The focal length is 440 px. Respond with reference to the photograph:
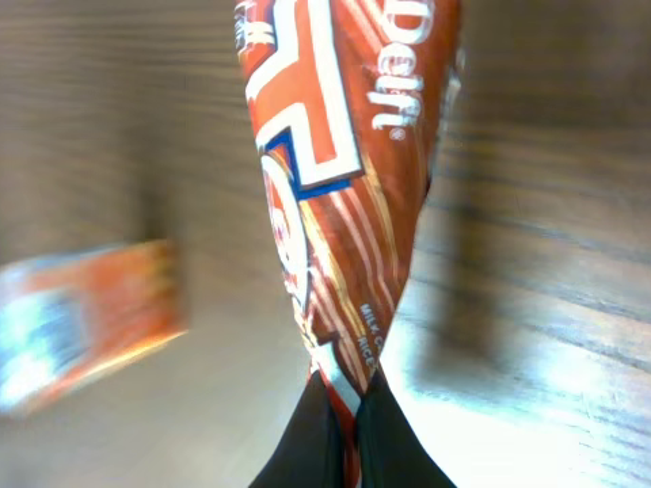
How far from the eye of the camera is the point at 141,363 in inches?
10.36

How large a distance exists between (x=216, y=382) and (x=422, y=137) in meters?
0.192

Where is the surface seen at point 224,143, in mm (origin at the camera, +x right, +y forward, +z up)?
(-47, 208, 47)

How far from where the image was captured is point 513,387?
6.15 inches

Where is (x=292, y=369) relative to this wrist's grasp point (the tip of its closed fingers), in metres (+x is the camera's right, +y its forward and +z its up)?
(-0.018, 0.111, -0.024)

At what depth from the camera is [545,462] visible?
0.154 metres

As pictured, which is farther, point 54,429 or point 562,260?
point 54,429

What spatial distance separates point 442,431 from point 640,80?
139mm

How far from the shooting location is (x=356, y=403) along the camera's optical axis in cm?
8.3

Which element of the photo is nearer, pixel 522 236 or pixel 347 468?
pixel 347 468

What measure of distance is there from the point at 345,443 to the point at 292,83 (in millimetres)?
64

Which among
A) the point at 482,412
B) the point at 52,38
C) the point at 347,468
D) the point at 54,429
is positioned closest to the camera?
the point at 347,468

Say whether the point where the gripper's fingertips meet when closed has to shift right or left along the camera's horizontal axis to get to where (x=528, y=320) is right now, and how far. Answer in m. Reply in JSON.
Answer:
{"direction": "right", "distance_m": 0.068}

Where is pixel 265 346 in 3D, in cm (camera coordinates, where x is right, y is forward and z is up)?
(-2.9, 21.2, -4.9)

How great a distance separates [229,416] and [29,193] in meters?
0.206

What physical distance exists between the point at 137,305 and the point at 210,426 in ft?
0.261

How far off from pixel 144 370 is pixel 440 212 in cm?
20.0

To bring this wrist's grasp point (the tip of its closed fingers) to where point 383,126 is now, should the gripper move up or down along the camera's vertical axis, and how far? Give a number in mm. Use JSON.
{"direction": "up", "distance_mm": 55}

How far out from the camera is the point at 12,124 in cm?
29.8

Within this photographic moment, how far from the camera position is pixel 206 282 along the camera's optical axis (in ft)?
0.742

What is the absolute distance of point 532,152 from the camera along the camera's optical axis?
143 millimetres

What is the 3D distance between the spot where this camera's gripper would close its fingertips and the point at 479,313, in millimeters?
84

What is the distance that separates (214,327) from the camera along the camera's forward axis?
0.747 ft

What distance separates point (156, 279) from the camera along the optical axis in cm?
22.5

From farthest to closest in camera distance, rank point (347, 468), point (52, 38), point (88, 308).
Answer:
1. point (52, 38)
2. point (88, 308)
3. point (347, 468)

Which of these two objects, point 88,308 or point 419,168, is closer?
point 419,168

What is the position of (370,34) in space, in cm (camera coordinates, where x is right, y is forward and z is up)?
(0.8, 7.7, 3.7)
